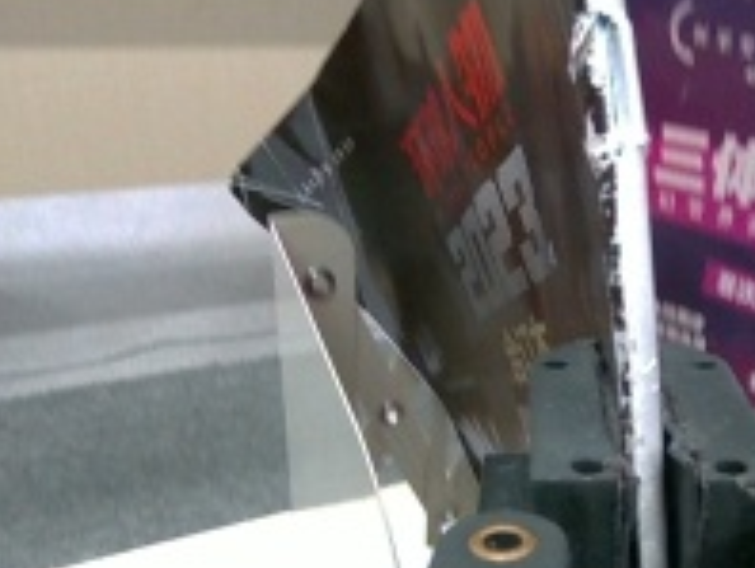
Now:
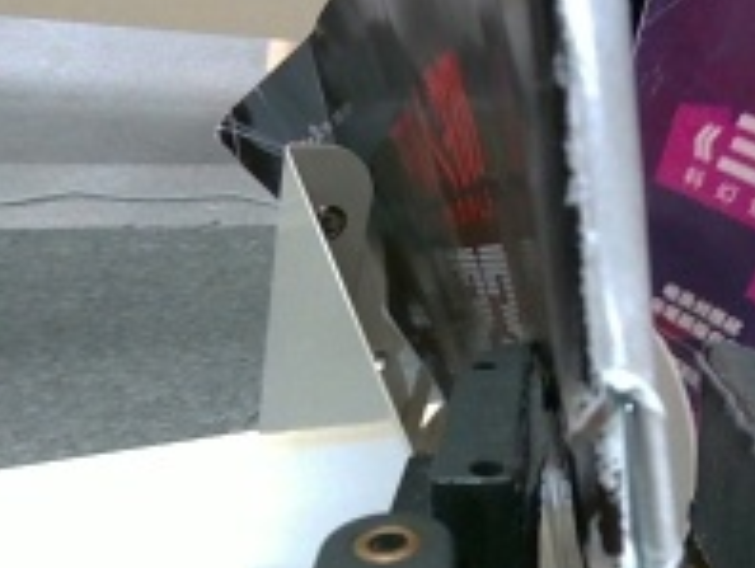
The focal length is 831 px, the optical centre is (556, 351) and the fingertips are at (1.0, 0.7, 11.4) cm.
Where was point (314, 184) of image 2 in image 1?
[298, 251]
